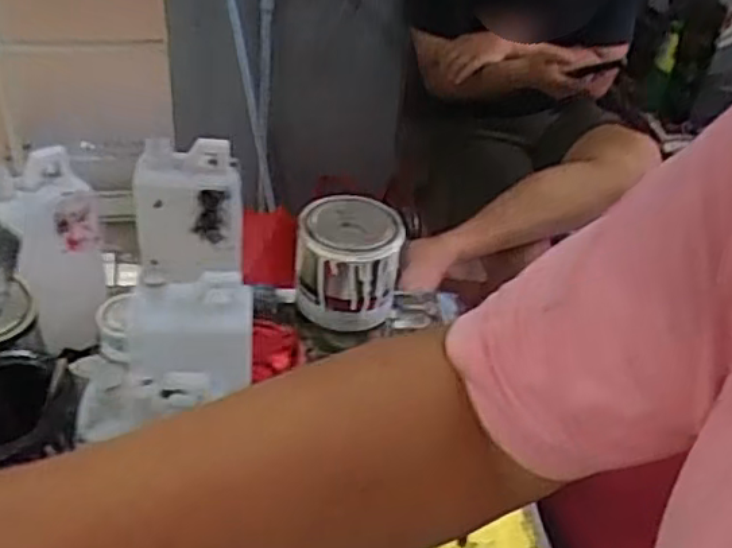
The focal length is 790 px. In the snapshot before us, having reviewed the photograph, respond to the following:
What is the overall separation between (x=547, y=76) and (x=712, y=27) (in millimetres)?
928

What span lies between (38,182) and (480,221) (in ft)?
3.309

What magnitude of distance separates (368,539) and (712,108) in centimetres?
199.6

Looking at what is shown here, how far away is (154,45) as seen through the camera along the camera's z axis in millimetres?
2169

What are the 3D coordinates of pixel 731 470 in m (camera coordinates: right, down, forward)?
(0.130, 0.070, 0.280)

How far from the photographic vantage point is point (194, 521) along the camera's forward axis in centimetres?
26.1

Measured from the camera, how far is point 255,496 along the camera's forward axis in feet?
0.904

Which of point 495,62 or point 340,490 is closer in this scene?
point 340,490

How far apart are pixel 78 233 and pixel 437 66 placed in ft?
3.510

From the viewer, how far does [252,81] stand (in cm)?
235.2

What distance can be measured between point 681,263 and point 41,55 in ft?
7.319

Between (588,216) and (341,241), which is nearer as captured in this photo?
(341,241)

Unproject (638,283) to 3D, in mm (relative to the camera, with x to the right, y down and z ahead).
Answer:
(106, 4, 309)

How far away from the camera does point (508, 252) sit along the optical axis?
5.350 ft

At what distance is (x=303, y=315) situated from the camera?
0.880 m

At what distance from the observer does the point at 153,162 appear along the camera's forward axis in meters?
0.741

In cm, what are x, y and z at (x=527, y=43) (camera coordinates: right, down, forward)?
(33.9, -48.1, 168.8)

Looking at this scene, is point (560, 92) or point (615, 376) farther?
point (560, 92)

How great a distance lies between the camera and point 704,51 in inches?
80.05

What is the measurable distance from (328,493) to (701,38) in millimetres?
2227

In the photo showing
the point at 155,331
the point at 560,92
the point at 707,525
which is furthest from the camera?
the point at 560,92

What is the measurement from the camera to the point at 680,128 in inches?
80.48

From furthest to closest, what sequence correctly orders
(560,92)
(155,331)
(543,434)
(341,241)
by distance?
1. (560,92)
2. (341,241)
3. (155,331)
4. (543,434)
